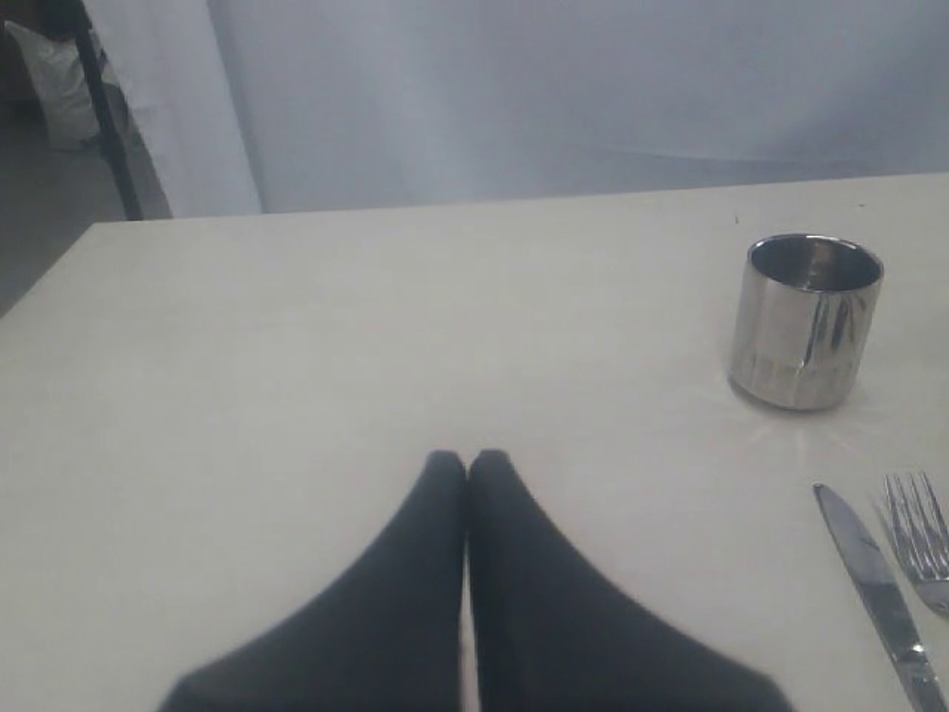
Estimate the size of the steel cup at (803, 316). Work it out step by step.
Physical size ≈ 10.0 cm
Edges: (782, 409), (822, 237)
Apparent size = √((822 - 782)² + (409 - 237)²) = 177 px
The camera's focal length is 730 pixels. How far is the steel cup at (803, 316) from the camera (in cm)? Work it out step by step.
Distance from the camera = focal length · physical size / apparent size = 730 · 10.0 / 177 = 41.2 cm
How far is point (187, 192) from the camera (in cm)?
83.5
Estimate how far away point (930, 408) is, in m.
0.404
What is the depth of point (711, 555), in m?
0.331
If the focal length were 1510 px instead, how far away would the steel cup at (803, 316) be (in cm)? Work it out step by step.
Distance from the camera = focal length · physical size / apparent size = 1510 · 10.0 / 177 = 85.3 cm
